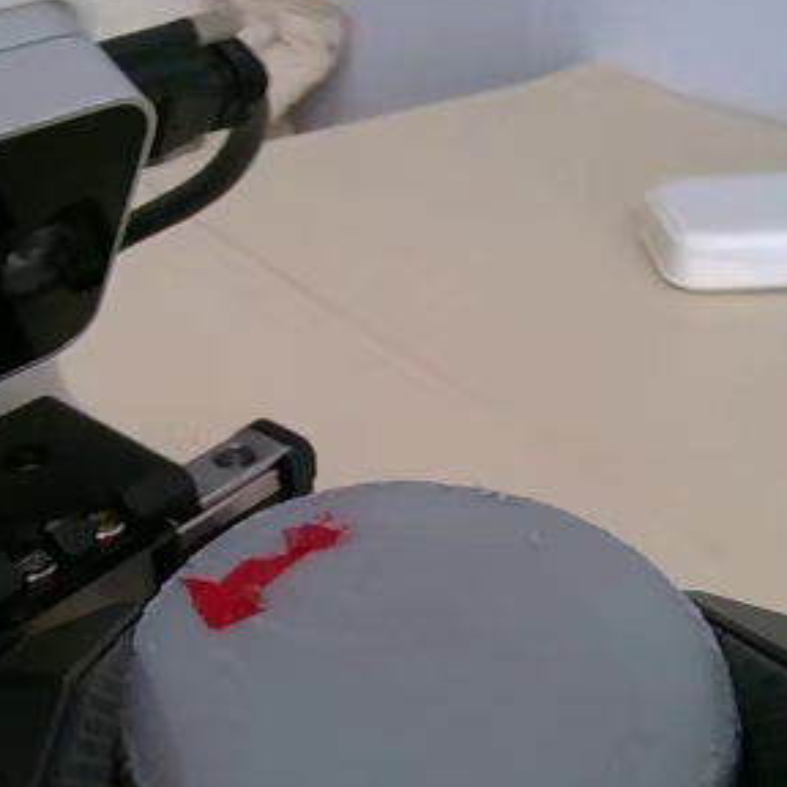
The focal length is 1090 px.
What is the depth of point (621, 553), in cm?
9.5
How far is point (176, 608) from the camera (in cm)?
9.4
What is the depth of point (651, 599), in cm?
9.0
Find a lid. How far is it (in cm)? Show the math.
Pixel: (424, 717)
Endpoints: (129, 748), (736, 748)
Span in pixels = 736 − 129 = 607 px
Physical span ≈ 4.6 cm
Distance = focal length × physical span / span in pixels = 1090 × 4.6 / 607 = 8.3 cm
